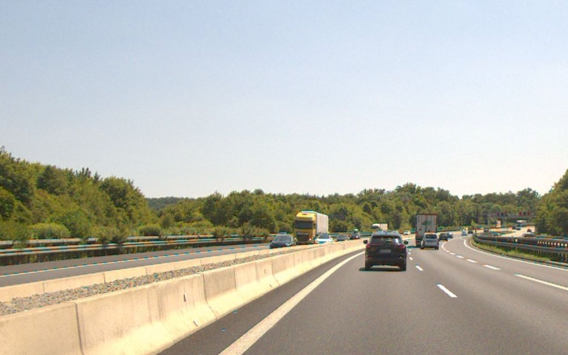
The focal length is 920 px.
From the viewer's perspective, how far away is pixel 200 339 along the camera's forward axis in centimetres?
1360

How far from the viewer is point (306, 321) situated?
16.4m

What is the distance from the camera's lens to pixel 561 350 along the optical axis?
12.1 metres

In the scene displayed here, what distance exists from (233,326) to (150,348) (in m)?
4.14

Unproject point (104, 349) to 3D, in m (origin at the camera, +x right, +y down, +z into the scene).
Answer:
(-1.90, 1.76, 10.10)

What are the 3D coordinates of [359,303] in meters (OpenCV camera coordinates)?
(1.68, 2.69, 20.58)

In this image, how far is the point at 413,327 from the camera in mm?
15247

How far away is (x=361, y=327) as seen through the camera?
49.8 ft

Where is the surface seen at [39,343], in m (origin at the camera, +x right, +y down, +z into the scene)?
(-2.12, 1.39, 8.31)

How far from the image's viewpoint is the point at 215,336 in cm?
1439

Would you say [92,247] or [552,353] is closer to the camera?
[552,353]

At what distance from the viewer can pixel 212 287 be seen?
16909 mm

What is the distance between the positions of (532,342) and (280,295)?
10868 mm

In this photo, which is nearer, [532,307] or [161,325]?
[161,325]

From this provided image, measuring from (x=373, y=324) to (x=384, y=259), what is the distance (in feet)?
73.3

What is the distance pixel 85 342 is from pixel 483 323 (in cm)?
852

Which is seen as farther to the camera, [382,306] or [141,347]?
[382,306]

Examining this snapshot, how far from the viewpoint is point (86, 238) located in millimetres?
60378

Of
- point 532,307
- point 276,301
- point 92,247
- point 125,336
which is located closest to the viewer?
point 125,336

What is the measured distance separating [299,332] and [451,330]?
2.59 meters

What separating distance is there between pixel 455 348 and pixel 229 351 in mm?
3065

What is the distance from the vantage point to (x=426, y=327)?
15339 millimetres

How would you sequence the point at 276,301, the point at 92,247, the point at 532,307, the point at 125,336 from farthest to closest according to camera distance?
1. the point at 92,247
2. the point at 276,301
3. the point at 532,307
4. the point at 125,336
